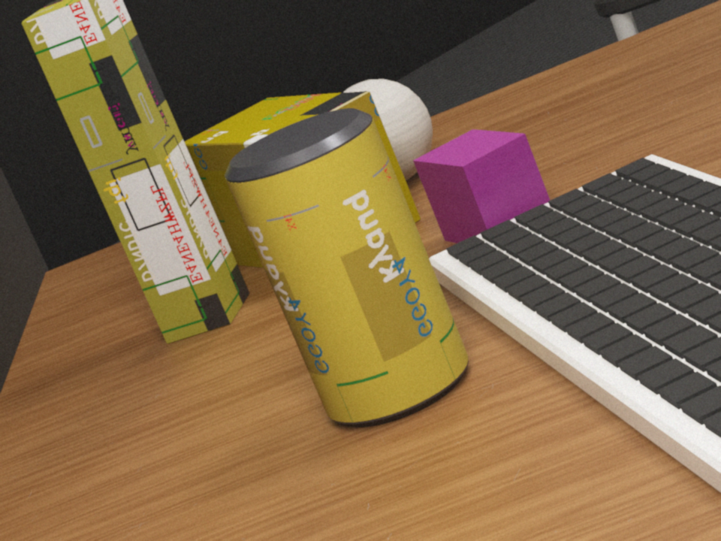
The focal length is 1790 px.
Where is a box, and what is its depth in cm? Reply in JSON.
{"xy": [139, 164], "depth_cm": 94.2}
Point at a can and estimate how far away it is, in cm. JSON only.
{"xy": [348, 267], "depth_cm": 72.4}
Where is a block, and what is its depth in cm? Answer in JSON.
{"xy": [480, 182], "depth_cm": 90.0}
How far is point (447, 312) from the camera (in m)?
0.76
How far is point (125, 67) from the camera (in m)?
0.93
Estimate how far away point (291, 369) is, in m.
0.86
